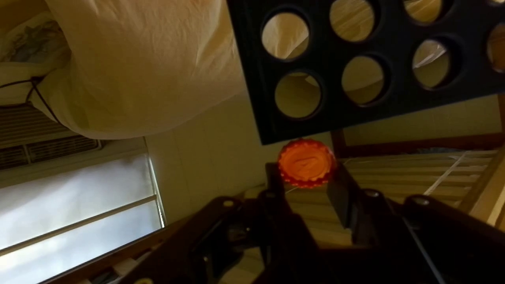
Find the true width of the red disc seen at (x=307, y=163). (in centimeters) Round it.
3 cm
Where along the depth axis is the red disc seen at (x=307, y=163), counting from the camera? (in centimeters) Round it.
16 cm
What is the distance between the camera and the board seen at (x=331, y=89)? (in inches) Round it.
6 in
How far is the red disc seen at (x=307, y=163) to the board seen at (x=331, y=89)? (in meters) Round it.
0.04 m
